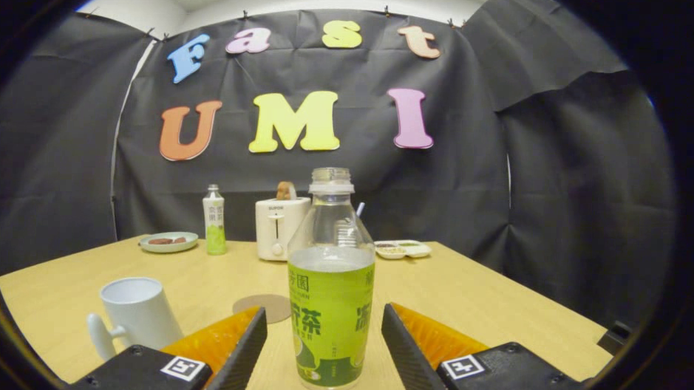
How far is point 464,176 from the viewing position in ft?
2.841

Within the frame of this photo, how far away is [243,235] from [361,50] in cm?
104.4

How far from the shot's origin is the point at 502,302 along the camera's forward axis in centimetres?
28.2

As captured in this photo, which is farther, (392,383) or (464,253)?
(464,253)

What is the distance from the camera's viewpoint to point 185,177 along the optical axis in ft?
2.589

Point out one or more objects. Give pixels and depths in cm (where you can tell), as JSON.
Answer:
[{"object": "shallow tray", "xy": [402, 248], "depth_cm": 60.5}, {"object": "white toaster", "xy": [279, 227], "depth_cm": 52.5}, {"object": "small bottle", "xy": [213, 220], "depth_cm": 56.6}, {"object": "table", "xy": [497, 305], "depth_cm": 27.6}, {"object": "plate", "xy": [168, 241]}, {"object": "round coaster", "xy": [269, 302], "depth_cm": 32.0}]

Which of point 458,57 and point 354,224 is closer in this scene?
point 354,224

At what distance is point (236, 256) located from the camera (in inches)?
22.14

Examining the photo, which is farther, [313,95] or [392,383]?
[313,95]

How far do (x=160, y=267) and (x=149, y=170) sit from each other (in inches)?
25.13

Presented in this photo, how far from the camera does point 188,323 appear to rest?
216 millimetres

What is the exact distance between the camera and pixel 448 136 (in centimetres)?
87.5

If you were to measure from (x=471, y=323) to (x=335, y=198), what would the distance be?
274mm

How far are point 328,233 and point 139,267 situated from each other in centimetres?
55.8

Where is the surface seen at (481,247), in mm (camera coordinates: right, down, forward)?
(561, 230, 847)

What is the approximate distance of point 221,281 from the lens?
1.260ft

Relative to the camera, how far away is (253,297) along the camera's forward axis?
0.333m

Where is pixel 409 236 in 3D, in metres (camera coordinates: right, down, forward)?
(0.234, 0.175, 0.857)
